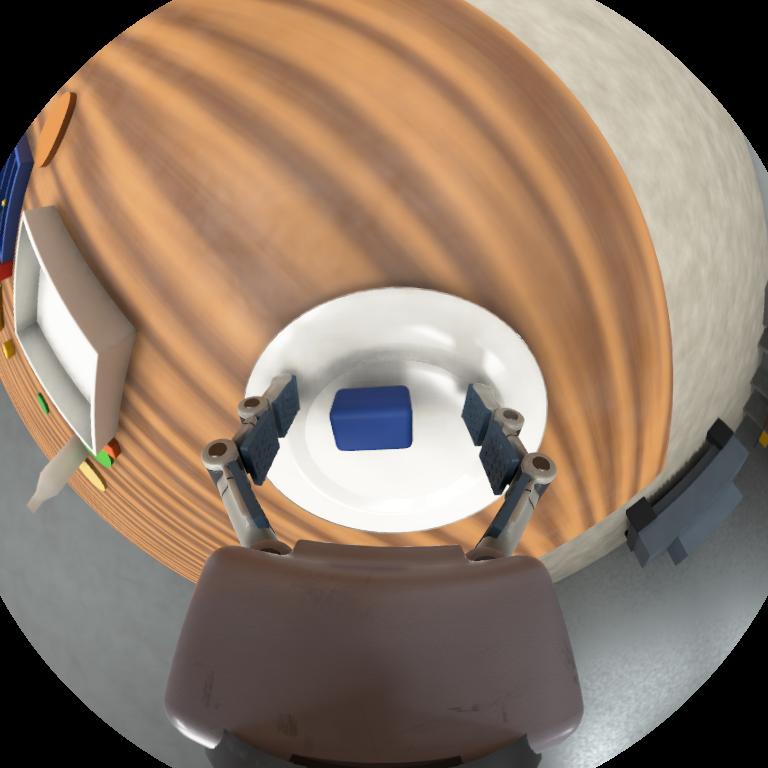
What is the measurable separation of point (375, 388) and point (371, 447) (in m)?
0.030

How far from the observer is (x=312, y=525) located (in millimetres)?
244

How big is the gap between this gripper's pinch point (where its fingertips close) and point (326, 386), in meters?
0.037

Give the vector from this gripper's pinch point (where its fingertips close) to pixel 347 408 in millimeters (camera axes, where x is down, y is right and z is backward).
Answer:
(2, -16, 17)

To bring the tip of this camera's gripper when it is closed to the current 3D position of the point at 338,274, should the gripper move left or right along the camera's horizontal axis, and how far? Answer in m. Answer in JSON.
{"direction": "left", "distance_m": 0.022}

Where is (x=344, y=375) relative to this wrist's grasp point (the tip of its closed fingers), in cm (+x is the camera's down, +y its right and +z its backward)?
(-1.4, -2.2, -1.1)

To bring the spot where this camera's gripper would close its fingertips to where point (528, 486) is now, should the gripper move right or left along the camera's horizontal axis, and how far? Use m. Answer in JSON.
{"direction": "right", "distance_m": 0.051}

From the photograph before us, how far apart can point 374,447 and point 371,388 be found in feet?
0.100

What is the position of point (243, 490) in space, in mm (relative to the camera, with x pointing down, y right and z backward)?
(33, -44, -70)

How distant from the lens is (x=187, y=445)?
0.193 meters

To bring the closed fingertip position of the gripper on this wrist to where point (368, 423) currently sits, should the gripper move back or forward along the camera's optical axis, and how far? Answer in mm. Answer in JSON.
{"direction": "back", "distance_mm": 18}

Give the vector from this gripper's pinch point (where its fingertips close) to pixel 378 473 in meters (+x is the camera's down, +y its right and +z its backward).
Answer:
(0.058, -0.003, -0.052)

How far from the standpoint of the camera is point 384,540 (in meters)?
0.257

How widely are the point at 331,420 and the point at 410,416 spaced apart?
0.037m

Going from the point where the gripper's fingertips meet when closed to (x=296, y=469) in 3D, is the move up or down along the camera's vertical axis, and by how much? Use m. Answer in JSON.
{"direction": "down", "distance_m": 0.053}

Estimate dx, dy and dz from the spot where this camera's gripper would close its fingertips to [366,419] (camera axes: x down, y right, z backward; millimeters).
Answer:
(7, -7, 19)

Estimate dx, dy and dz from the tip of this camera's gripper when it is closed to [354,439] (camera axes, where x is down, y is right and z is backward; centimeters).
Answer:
(1.8, -1.3, 1.3)

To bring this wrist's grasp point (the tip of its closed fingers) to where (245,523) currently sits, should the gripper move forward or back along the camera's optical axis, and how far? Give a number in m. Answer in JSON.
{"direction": "back", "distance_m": 0.077}

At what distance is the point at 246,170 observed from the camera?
0.314 ft

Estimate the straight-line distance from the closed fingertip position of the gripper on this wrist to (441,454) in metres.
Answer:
0.073
